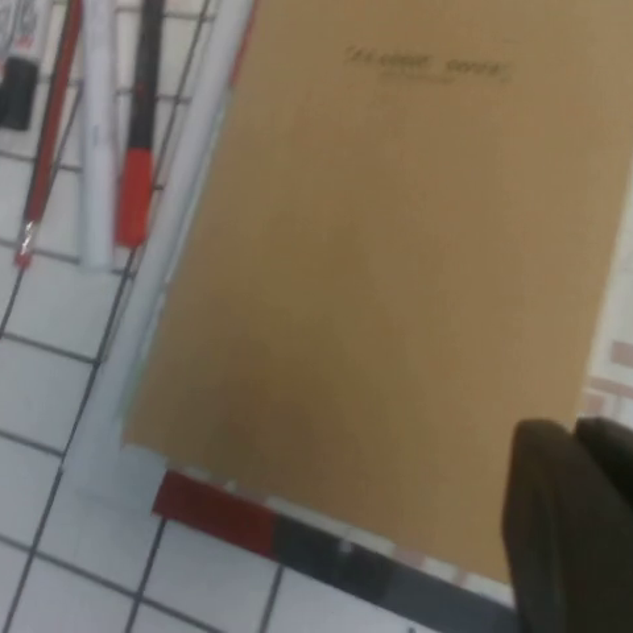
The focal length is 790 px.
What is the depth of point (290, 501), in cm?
26.8
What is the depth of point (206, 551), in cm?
29.4
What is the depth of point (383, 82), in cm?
28.7
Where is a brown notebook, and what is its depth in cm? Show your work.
Position in the image: (416, 264)
Endpoints: (210, 175), (602, 297)
Apparent span = sqrt((602 - 210)**2 + (297 - 175)**2) = 411 px
Physical span ~ 14.6 cm
Depth = focal length * physical span / apparent span = 790 * 14.6 / 411 = 28.1 cm
